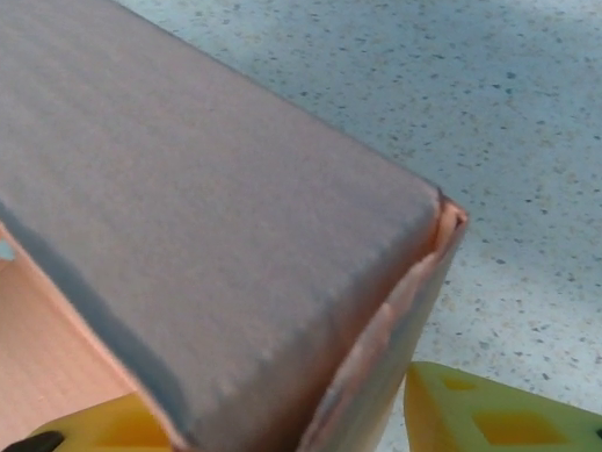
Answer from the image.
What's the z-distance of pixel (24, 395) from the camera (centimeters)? 15.7 cm.
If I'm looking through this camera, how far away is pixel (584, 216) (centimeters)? 20.3 cm.
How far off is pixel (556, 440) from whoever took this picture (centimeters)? 6.2 cm.
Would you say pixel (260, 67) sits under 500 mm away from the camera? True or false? True.
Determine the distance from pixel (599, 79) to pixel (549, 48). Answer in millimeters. 29 mm.
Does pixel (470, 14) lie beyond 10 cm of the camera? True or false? True.
